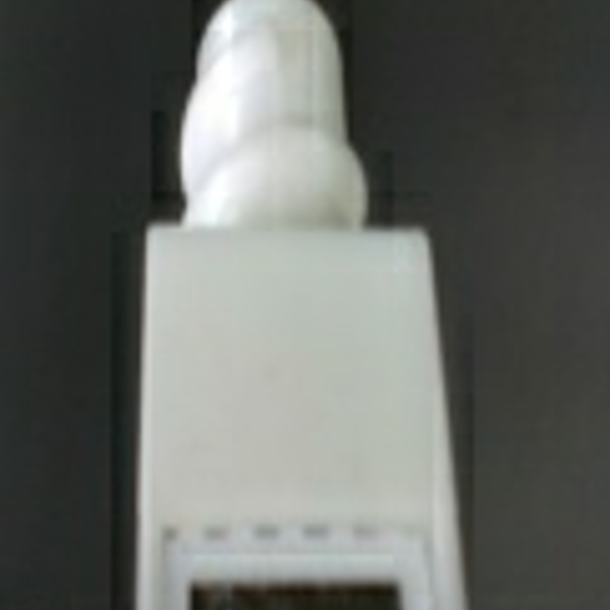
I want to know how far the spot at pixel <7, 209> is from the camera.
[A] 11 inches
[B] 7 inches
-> [B] 7 inches
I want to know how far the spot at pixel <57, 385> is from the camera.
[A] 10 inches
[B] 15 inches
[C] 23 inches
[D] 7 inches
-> [D] 7 inches
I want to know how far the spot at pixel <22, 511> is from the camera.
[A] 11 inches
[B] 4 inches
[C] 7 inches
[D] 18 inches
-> [C] 7 inches
